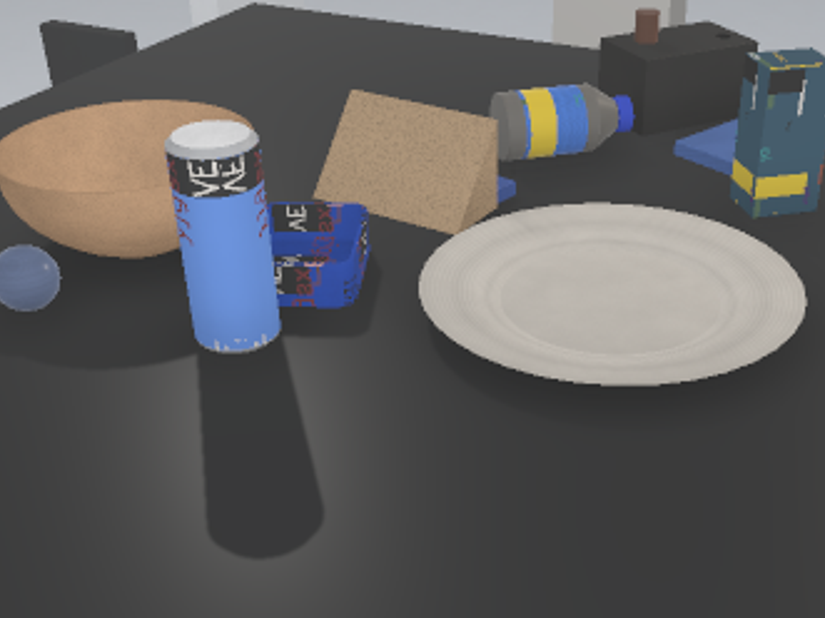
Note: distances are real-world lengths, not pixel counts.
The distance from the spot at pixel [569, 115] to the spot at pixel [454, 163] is 136 millimetres.
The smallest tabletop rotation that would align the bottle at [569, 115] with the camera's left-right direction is 13 deg.
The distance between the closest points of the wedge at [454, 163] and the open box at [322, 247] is 46 millimetres.
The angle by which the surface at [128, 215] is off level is 79 deg.
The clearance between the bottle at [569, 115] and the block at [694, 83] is 21 millimetres.
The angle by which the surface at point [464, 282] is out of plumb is 78 deg.
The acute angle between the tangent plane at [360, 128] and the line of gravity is 40 deg.
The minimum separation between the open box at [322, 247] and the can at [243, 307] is 12 millimetres.
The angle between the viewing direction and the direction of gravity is 61 deg.
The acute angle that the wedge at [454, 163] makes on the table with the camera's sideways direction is 34 deg.
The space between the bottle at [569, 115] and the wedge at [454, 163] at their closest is 67 millimetres.
